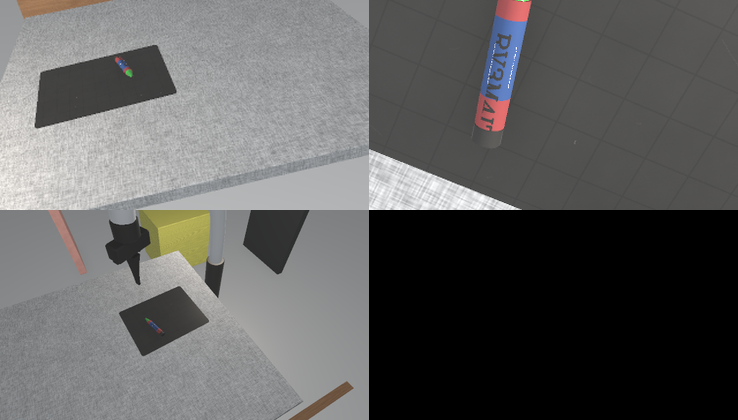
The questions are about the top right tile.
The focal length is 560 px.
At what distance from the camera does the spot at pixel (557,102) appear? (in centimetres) 32.6 centimetres
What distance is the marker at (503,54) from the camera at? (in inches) 11.6 inches
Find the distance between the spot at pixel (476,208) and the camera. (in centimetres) 35.4 centimetres
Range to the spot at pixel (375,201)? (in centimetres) 34.8 centimetres
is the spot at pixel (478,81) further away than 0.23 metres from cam yep
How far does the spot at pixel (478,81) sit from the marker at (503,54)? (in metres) 0.032 metres
